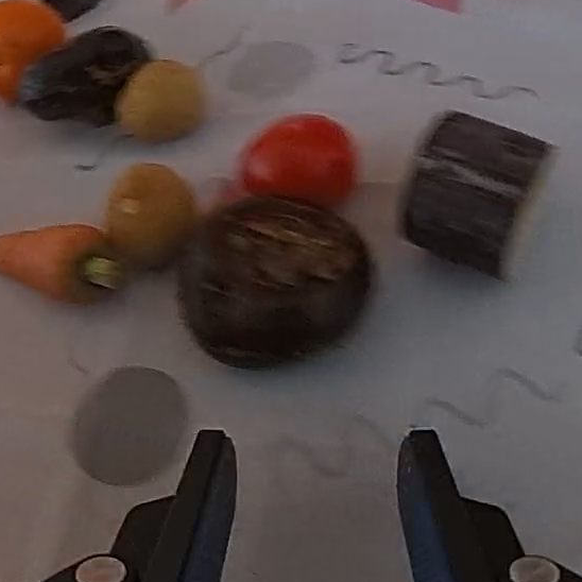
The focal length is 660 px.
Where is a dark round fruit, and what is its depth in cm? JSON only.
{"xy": [273, 278], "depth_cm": 14.3}
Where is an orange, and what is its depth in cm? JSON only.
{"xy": [13, 34], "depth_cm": 21.2}
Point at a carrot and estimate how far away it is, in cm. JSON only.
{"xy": [72, 264], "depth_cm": 15.9}
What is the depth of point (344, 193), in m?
0.168
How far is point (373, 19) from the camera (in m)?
0.226
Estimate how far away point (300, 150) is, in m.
0.165
